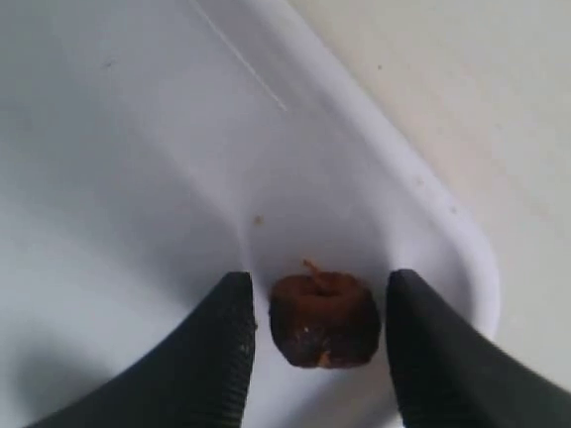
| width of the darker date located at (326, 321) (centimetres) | 2.6 |
